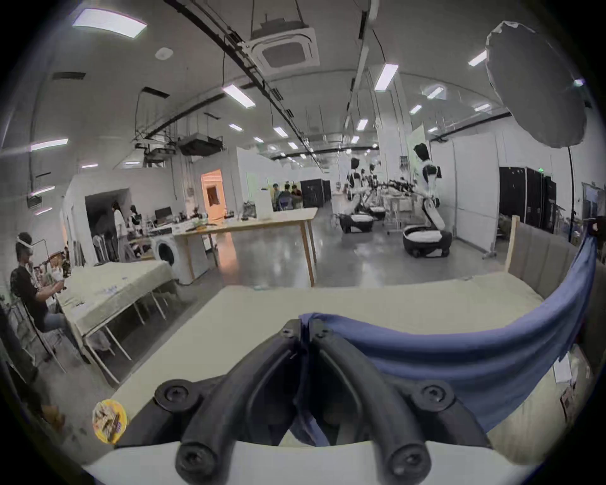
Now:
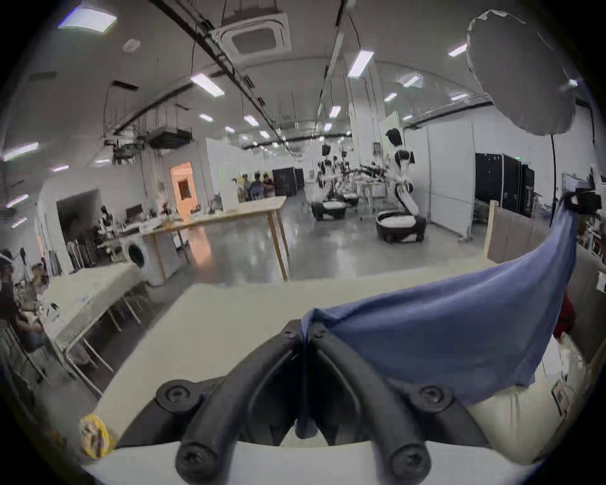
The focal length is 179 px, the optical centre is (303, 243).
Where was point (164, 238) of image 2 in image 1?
[196, 240]
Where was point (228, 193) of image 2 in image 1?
[260, 201]
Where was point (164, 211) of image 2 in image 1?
[195, 215]
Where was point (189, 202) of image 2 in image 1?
[218, 208]
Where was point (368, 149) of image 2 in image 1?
[395, 162]
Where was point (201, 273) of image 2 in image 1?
[226, 276]
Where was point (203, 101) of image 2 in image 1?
[233, 111]
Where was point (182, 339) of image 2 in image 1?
[216, 335]
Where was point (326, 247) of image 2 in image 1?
[353, 259]
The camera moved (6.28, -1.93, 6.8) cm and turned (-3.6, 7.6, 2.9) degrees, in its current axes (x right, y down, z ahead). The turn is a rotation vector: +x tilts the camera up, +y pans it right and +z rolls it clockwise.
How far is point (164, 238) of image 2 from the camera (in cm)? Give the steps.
In image 1: (196, 240)
Lens distortion: too large to triangulate
Estimated depth ≈ 202.7 cm
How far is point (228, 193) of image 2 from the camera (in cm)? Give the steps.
In image 1: (260, 201)
Lens distortion: small
Corrected for the turn = (260, 201) rotated by (3.6, -7.6, -2.9) degrees = (230, 190)
Shift in y = 190 - 193 = -3 px, too small to triangulate
Estimated depth ≈ 170.2 cm
